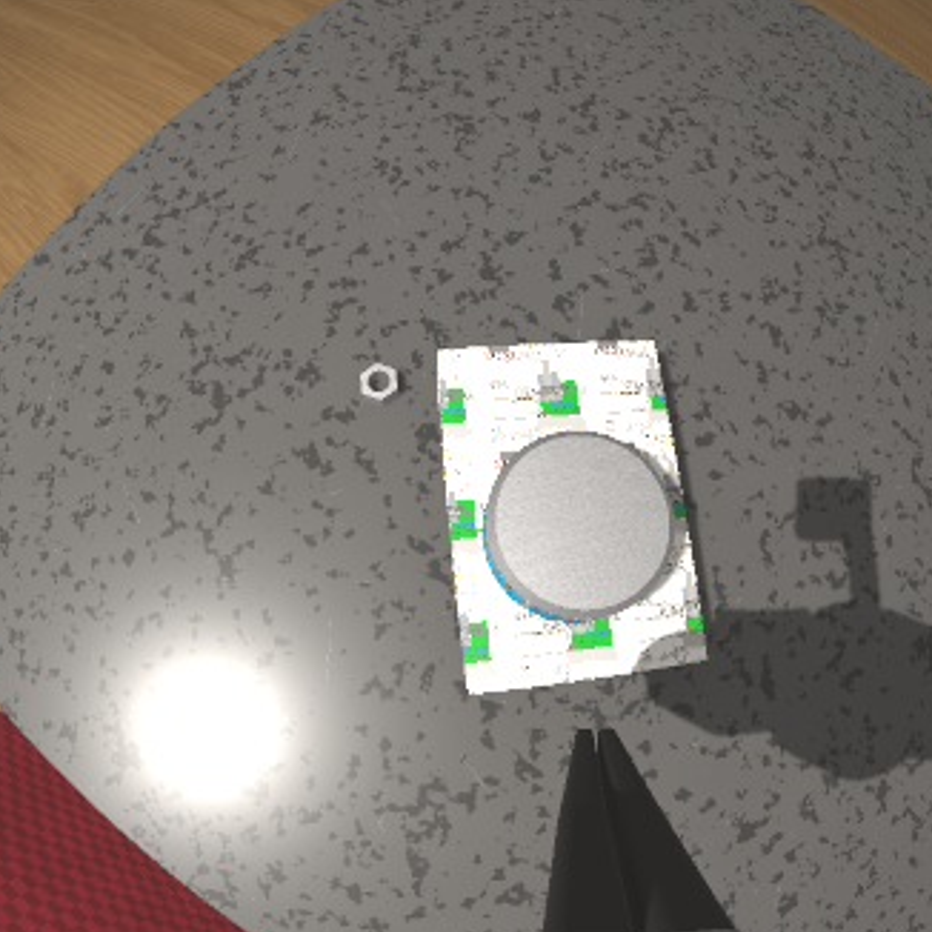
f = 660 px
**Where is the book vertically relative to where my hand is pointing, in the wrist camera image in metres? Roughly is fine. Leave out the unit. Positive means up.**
0.06

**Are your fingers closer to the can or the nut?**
can

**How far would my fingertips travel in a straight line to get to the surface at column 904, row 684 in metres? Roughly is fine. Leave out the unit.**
0.32

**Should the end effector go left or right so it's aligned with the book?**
left

